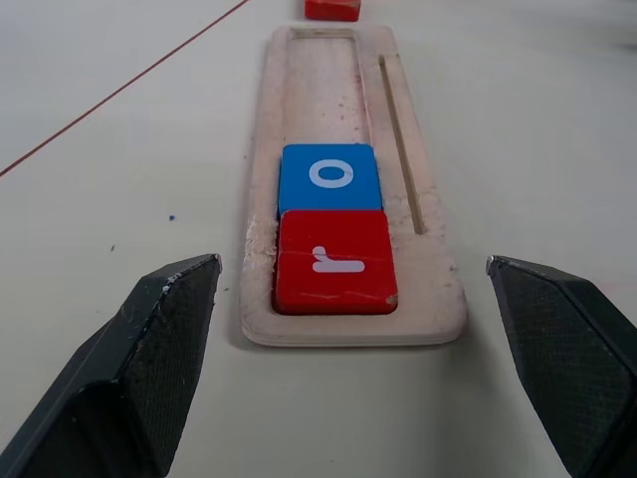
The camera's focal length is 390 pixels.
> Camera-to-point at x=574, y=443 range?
approx. 0.068 m
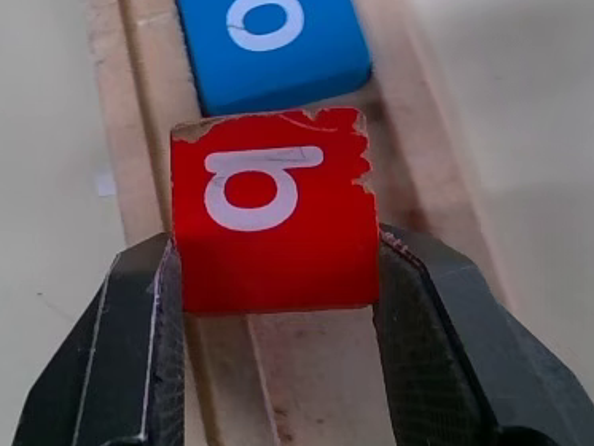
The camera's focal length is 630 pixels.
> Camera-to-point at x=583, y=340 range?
approx. 0.112 m
